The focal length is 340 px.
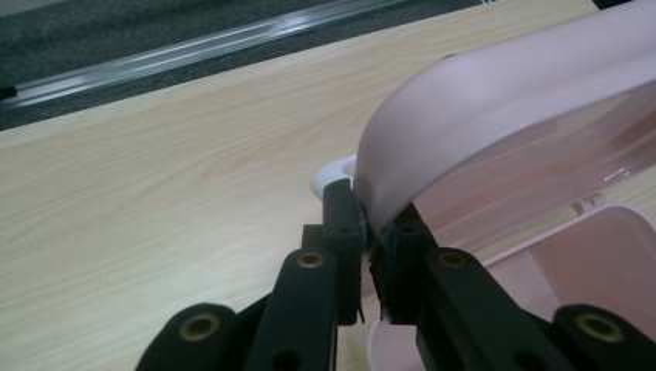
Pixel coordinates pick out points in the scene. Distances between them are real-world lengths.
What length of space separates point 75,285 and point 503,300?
13.91 inches

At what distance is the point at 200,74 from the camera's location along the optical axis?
1.130 meters

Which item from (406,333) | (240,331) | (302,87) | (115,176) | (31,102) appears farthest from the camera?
(31,102)

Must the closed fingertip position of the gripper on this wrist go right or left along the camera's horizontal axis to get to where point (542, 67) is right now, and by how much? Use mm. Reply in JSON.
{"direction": "right", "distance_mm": 38}

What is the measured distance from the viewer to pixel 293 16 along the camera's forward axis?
1.218 metres

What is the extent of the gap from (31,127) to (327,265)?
0.406 meters

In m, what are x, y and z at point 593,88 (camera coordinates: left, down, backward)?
(-0.058, -0.021, -0.072)

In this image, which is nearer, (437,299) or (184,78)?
(437,299)

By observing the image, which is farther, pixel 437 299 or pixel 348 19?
pixel 348 19

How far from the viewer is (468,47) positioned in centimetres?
42.1

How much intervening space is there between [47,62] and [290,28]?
80.1cm

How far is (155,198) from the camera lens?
32.6 cm

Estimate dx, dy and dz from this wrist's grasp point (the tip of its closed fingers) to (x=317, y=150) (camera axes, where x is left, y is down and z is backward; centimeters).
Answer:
(2.0, -4.3, -24.6)

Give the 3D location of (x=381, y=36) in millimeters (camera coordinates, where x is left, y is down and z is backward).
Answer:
(-68, -184, -413)

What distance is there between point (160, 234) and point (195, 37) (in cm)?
105.0

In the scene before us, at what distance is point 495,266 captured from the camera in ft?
1.095

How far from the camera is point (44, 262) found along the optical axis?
29.8 cm

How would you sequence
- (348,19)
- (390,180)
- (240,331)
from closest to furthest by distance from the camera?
1. (240,331)
2. (390,180)
3. (348,19)

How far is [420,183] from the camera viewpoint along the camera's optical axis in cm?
7.7

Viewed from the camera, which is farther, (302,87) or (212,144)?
(302,87)

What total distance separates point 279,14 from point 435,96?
1.307m

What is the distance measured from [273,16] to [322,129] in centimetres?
103.3

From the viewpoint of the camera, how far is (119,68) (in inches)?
42.90

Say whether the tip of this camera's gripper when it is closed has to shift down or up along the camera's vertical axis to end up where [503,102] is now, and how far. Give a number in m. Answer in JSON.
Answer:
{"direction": "up", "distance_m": 0.024}

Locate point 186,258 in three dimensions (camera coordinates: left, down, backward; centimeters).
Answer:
(13.1, 6.9, -31.1)

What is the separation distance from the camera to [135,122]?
0.348 metres

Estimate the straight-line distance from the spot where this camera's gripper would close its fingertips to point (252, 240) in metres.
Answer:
0.230
